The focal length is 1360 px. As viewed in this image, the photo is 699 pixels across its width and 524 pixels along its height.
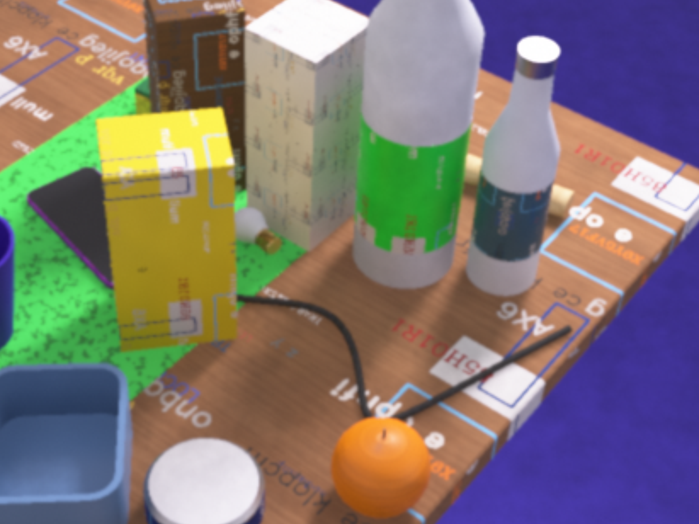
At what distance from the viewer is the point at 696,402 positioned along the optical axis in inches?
89.14

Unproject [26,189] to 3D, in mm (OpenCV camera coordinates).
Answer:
(-290, -65, 1222)

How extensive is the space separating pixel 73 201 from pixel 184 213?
0.238 meters

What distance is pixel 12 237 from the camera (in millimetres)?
1037

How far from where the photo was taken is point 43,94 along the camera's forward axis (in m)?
1.324

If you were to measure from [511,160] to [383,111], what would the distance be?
107 mm

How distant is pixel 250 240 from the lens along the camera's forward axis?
1167 millimetres

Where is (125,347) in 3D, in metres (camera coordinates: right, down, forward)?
(-0.179, 0.068, 1.084)

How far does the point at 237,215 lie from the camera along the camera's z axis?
116.9cm

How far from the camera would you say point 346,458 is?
0.954 meters

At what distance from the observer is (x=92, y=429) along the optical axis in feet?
3.370

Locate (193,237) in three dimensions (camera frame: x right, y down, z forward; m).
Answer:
(-0.117, -0.018, 1.016)

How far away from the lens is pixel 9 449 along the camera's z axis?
1.010m

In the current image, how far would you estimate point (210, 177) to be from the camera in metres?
0.979

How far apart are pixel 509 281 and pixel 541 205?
0.083m
